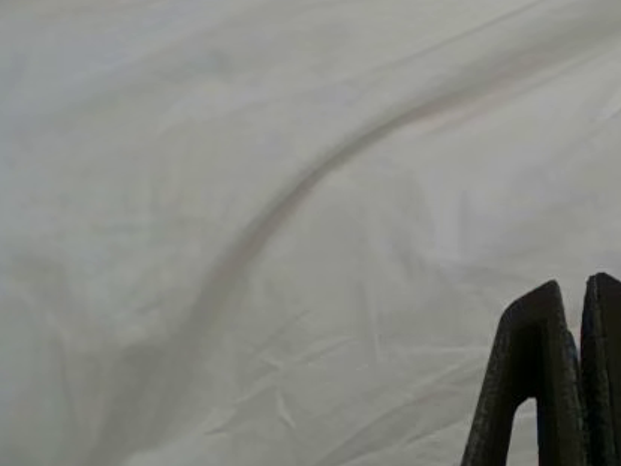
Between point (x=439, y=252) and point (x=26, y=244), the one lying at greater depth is point (x=26, y=244).
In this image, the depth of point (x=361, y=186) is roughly 43 cm.
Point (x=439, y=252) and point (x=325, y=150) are 7 cm apart.
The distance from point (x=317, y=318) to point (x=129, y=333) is 8 cm.
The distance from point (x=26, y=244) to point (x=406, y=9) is 21 cm.
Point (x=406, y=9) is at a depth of 48 cm.
